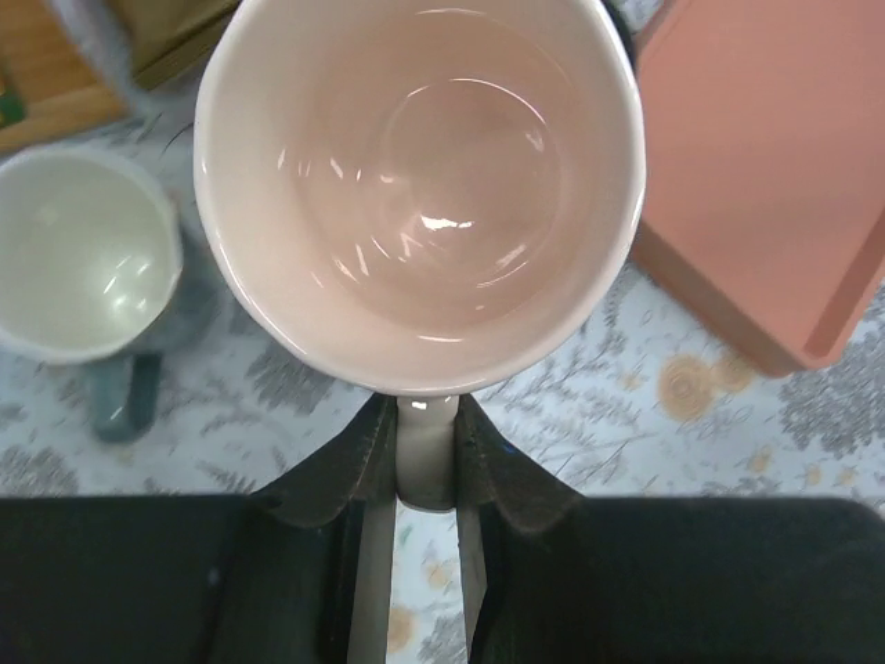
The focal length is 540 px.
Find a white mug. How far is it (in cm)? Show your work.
Location: (266, 114)
Edges: (215, 254), (627, 254)
Size in the image = 627 - 215 = 412 px
Real size ≈ 7.8 cm
Distance = focal length · real size / size in the image = 540 · 7.8 / 412 = 10.2 cm
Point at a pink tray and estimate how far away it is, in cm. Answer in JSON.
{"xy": [764, 228], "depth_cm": 38.1}
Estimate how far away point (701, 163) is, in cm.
37.3
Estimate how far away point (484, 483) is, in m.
0.083
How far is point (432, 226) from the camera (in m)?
0.136
